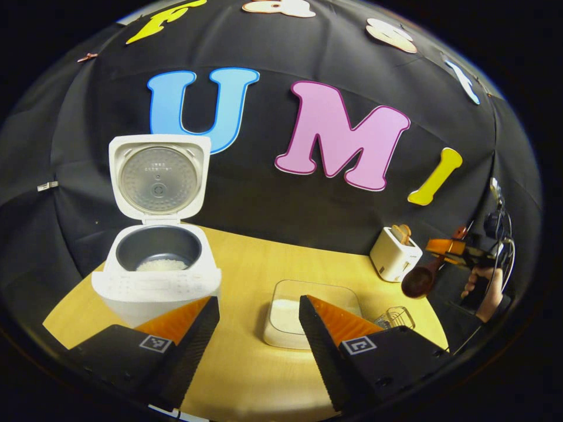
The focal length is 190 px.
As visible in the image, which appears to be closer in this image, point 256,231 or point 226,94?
point 226,94

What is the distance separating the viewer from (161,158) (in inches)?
13.60

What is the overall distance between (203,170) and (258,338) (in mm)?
464

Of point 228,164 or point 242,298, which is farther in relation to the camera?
point 228,164

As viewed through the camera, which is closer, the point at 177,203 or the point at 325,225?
the point at 177,203

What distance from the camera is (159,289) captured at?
0.209m

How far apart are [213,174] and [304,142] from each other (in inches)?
11.28

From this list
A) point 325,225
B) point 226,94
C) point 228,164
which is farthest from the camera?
point 325,225

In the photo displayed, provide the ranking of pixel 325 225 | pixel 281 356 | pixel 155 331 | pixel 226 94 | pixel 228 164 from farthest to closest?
pixel 325 225
pixel 228 164
pixel 226 94
pixel 281 356
pixel 155 331

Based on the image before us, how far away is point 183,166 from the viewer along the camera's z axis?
385 millimetres

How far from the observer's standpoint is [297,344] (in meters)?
0.289

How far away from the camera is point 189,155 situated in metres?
0.375

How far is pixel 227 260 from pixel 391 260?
1.908 feet

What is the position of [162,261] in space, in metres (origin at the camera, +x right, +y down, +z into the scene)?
(-0.323, 0.158, 0.424)

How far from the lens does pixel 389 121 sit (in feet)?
1.349

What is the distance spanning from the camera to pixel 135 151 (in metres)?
0.300

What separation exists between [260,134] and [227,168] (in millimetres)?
151

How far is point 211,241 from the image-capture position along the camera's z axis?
639 mm

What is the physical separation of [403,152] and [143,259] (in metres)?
0.827

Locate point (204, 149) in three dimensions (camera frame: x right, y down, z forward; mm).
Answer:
(-170, -161, 377)

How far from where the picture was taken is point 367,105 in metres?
0.393

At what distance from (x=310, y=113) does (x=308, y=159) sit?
5.80 inches

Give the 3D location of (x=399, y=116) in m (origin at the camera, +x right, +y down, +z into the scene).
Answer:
(0.349, -0.306, 0.397)
